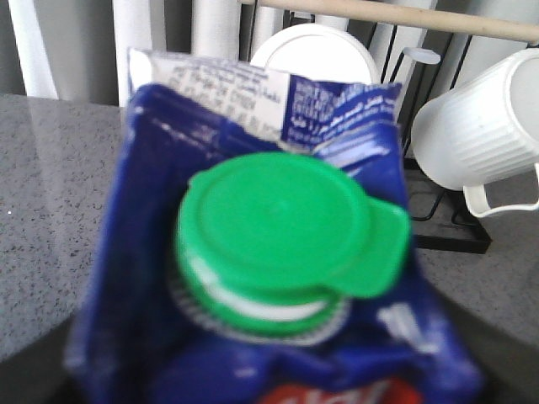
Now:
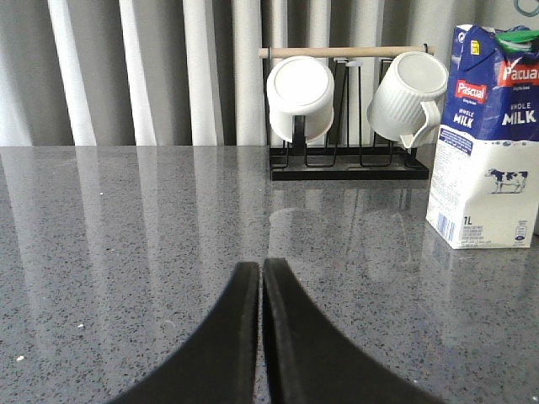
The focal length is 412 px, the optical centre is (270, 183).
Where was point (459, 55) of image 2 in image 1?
out of view
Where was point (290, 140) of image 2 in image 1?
hidden
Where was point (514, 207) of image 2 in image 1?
out of view
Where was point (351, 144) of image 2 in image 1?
hidden
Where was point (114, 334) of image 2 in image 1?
out of view
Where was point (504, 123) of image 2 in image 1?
out of view
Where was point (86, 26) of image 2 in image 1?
out of view
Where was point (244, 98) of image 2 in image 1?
[206, 44]
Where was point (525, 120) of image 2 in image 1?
out of view
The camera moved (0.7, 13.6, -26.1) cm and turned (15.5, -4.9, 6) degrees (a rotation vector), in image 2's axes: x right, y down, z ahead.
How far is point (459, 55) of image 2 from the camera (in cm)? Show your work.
Same point in image 1: out of view, so can't triangulate
Depth by eye ≈ 38.9 cm
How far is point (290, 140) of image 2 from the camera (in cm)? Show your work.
Same point in image 1: hidden, so can't triangulate
Depth by eye ≈ 57.5 cm
